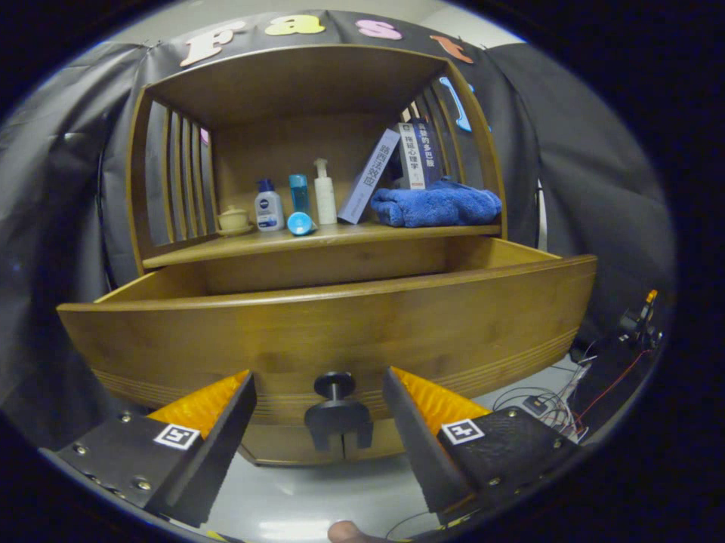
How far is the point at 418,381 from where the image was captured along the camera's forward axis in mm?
129

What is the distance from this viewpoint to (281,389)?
0.466 ft

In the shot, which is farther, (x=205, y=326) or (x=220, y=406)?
(x=205, y=326)

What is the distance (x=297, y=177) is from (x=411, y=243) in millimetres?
291

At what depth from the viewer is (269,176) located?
55.6cm

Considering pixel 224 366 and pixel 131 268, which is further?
pixel 131 268

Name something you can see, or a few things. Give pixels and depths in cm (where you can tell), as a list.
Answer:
- white-and-blue bottle (268, 207): 49.2 cm
- dark round knob (334, 385)
- countertop (255, 245): 27.4 cm
- blue cap (300, 222): 29.8 cm
- folded blue towel (435, 204): 30.2 cm
- small cream cup (232, 220): 47.2 cm

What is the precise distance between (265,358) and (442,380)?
0.424 feet

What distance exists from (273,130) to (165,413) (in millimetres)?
697

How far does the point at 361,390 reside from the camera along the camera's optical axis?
152 mm

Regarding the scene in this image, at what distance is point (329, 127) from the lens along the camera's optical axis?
0.550m

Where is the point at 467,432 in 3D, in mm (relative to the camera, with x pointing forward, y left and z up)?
(68, -44, -68)

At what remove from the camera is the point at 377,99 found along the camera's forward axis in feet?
1.532

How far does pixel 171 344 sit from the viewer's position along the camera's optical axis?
12.2cm

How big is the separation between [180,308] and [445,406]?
0.161 meters

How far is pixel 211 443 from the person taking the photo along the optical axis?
0.057 meters

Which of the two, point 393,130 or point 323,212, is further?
point 323,212

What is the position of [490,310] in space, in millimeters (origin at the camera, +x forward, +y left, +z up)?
(156, -91, -30)
